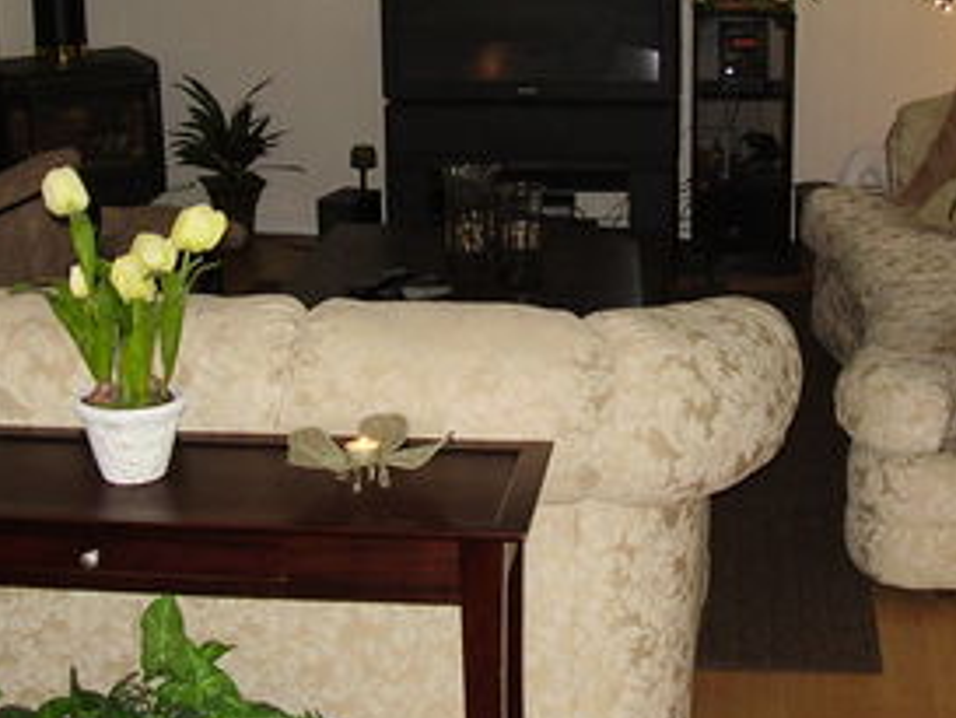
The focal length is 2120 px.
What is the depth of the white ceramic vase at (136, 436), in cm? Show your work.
Edge pixels: (77, 411), (182, 411)
True size ≈ 15.6 cm
Apparent size = 182 − 77 = 105 px
Distance from the camera = focal length × true size / apparent size = 2120 × 15.6 / 105 = 315.0 cm
